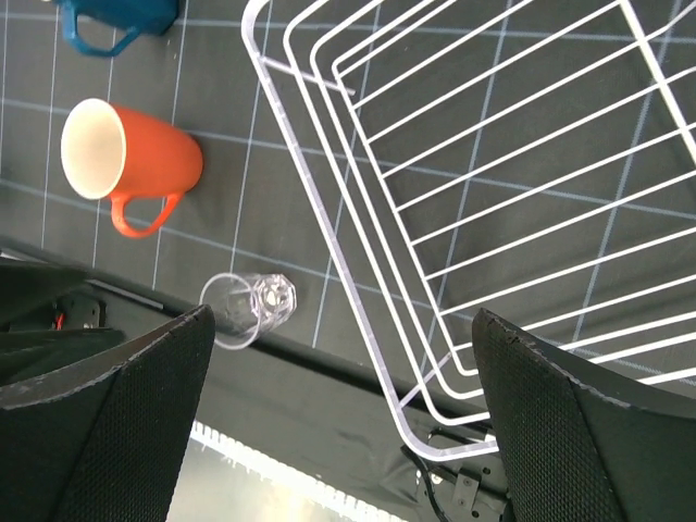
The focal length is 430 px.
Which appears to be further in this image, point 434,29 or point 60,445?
point 434,29

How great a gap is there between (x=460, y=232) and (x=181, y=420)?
0.267m

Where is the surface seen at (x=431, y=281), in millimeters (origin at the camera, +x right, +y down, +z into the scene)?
(68, 17, 354)

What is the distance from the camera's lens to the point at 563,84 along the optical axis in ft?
0.985

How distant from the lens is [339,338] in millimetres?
393

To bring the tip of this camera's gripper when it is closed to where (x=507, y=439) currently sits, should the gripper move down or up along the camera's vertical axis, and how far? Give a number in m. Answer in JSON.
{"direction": "down", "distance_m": 0.031}

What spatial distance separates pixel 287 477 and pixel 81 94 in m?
0.499

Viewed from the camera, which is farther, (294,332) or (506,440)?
(294,332)

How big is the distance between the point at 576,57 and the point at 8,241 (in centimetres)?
71.7

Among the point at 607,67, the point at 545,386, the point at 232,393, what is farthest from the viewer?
the point at 232,393

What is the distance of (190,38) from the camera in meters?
0.432

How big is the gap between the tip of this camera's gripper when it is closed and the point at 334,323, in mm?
249

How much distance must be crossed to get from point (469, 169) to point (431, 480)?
10.37 inches

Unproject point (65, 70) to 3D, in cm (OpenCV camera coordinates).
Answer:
(-34.6, -23.2, 51.3)

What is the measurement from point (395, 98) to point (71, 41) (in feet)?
0.923

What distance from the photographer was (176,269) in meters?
0.468

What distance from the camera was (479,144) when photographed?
32.8 cm

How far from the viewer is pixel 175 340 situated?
0.116 m

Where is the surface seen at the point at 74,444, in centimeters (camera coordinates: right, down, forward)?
(-4.8, 3.2, 7.4)

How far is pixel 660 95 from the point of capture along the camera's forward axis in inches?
10.96

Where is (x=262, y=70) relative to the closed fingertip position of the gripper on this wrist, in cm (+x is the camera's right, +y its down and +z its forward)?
(-5.4, -14.2, 12.7)

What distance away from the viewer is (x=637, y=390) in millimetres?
77

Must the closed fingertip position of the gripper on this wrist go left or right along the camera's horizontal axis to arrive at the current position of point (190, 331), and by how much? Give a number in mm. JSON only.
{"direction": "left", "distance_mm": 45}

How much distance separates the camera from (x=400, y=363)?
1.218 ft

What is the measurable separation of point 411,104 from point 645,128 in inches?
6.52

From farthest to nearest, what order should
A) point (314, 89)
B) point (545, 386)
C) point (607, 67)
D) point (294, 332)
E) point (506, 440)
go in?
point (294, 332) → point (314, 89) → point (607, 67) → point (506, 440) → point (545, 386)

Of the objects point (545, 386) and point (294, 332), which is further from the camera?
point (294, 332)
